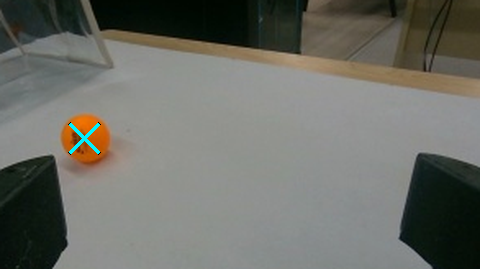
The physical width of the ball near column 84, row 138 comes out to 4 centimeters.
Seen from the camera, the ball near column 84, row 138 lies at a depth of 29 centimeters.
